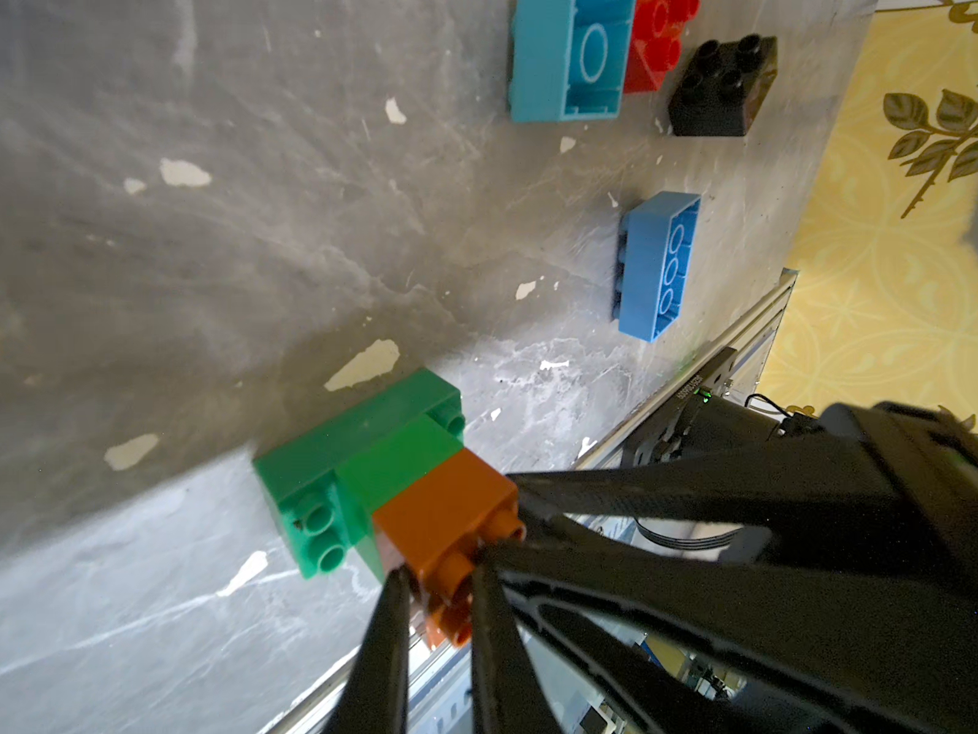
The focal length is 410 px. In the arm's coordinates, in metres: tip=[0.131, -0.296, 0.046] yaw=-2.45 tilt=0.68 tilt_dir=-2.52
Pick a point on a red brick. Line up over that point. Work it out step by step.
Red brick: pixel (657, 44)
Going straight down, the gripper lands at: (432, 590)
Error right in the picture ≈ 0.128 m
Error up in the picture ≈ 0.108 m
Picture right, in the arm's axes = (cos(yaw), sin(yaw)) = (cos(-2.45), sin(-2.45)) = (-0.770, -0.638)
Picture up, in the arm's axes = (-sin(yaw), cos(yaw)) = (0.638, -0.770)
Move = error right × picture right + error up × picture up = 0.128 × (-0.770, -0.638) + 0.108 × (0.638, -0.770) = (-0.030, -0.165) m
New position = tip + move = (0.131, -0.296) + (-0.030, -0.165) = (0.101, -0.461) m
Distance to move = √((-0.030)² + (-0.165)²) = 0.168 m
Already lined up (within 0.02 m)? 0.168 ≥ 0.02, so no
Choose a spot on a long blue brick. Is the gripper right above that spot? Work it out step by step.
Long blue brick: pixel (657, 268)
Going straight down, the gripper lands at: (432, 590)
Error right in the picture ≈ 0.166 m
Error up in the picture ≈ 0.028 m
Picture right, in the arm's axes = (cos(yaw), sin(yaw)) = (cos(-2.45), sin(-2.45)) = (-0.770, -0.638)
Picture up, in the arm's axes = (-sin(yaw), cos(yaw)) = (0.638, -0.770)
Move = error right × picture right + error up × picture up = 0.166 × (-0.770, -0.638) + 0.028 × (0.638, -0.770) = (-0.110, -0.127) m
New position = tip + move = (0.131, -0.296) + (-0.110, -0.127) = (0.021, -0.423) m
Distance to move = √((-0.110)² + (-0.127)²) = 0.168 m
Lined up (within 0.02 m)? 0.168 ≥ 0.02, so no
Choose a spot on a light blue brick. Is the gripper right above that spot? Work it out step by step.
Light blue brick: pixel (565, 56)
Going straight down, the gripper lands at: (432, 590)
Error right in the picture ≈ 0.074 m
Error up in the picture ≈ 0.102 m
Picture right, in the arm's axes = (cos(yaw), sin(yaw)) = (cos(-2.45), sin(-2.45)) = (-0.770, -0.638)
Picture up, in the arm's axes = (-sin(yaw), cos(yaw)) = (0.638, -0.770)
Move = error right × picture right + error up × picture up = 0.074 × (-0.770, -0.638) + 0.102 × (0.638, -0.770) = (0.008, -0.126) m
New position = tip + move = (0.131, -0.296) + (0.008, -0.126) = (0.139, -0.422) m
Distance to move = √(0.008² + (-0.126)²) = 0.126 m
Lined up (within 0.02 m)? 0.126 ≥ 0.02, so no
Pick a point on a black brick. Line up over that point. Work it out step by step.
Black brick: pixel (721, 84)
Going straight down, the gripper lands at: (432, 590)
Error right in the picture ≈ 0.192 m
Error up in the picture ≈ 0.100 m
Picture right, in the arm's axes = (cos(yaw), sin(yaw)) = (cos(-2.45), sin(-2.45)) = (-0.770, -0.638)
Picture up, in the arm's axes = (-sin(yaw), cos(yaw)) = (0.638, -0.770)
Move = error right × picture right + error up × picture up = 0.192 × (-0.770, -0.638) + 0.100 × (0.638, -0.770) = (-0.084, -0.199) m
New position = tip + move = (0.131, -0.296) + (-0.084, -0.199) = (0.047, -0.495) m
Distance to move = √((-0.084)² + (-0.199)²) = 0.216 m
Already lined up (within 0.02 m)? 0.216 ≥ 0.02, so no
